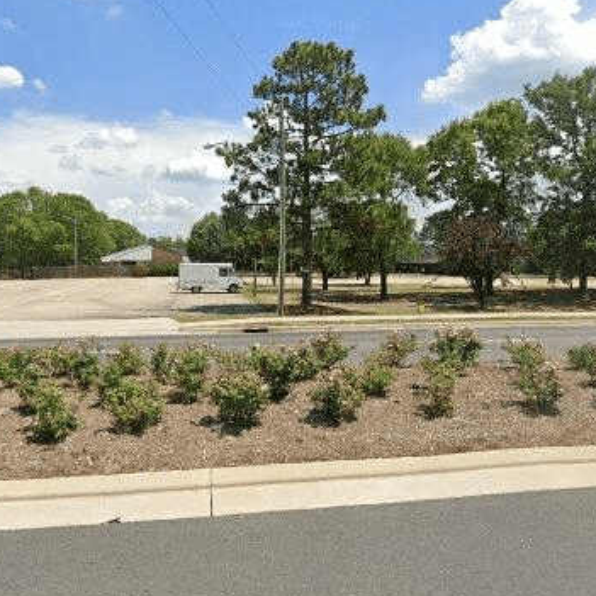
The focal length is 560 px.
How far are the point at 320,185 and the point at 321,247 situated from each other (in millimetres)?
3206

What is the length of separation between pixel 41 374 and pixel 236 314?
55.9 feet

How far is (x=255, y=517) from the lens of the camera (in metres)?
4.74

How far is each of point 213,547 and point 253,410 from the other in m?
2.62

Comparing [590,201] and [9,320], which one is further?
[590,201]

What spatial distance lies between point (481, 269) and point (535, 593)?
25.4 metres

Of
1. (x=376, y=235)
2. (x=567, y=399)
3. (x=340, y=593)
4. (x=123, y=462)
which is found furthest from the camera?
(x=376, y=235)

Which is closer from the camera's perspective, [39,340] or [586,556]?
[586,556]

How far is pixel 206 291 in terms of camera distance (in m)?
45.8

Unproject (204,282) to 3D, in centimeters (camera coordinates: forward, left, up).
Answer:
(4580, 785, 142)

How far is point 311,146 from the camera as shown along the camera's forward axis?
84.4ft

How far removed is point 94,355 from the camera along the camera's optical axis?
28.3 feet

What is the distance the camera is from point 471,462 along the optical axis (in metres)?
6.02

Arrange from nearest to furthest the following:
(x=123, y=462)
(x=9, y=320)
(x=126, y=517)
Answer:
(x=126, y=517) → (x=123, y=462) → (x=9, y=320)

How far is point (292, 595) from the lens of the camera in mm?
3648

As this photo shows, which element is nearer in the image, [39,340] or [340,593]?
[340,593]

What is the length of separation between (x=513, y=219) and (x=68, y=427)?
30941 mm

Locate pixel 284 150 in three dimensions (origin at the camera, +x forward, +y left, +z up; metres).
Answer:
(23.73, 0.64, 6.48)

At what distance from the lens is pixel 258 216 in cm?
2612

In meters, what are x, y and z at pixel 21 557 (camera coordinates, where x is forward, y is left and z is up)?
(4.05, 2.01, -1.86)

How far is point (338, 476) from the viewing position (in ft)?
18.5

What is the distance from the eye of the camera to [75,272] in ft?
246

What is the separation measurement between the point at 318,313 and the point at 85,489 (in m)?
21.3
